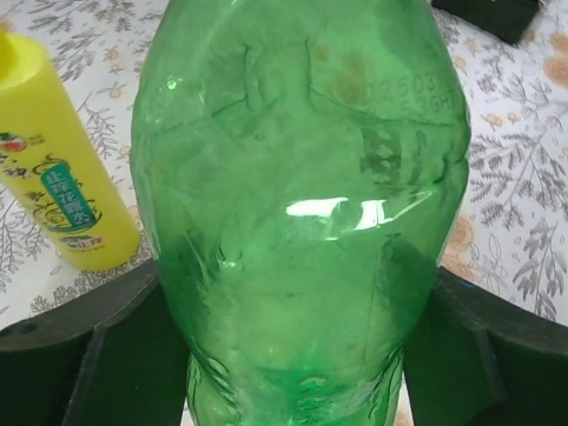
Verify: the surface at [106, 27] has smaller depth from the camera than the surface at [93, 294]. Yes or no? No.
Could you estimate how far the surface at [20, 164] is from the camera? Round it. 8 inches.
how far away is the surface at [177, 112] from the camera in this shot
Round it. 3 inches.
Depth of the surface at [112, 317] from the viewer? Round it. 3 inches.
does the camera sit more than 4 inches from the surface at [224, 50]
Yes or no? No.
camera to the surface at [347, 255] distance pls
Round it. 3 inches.
dist the surface at [20, 164] to the surface at [224, 50]? Round it. 6 inches.
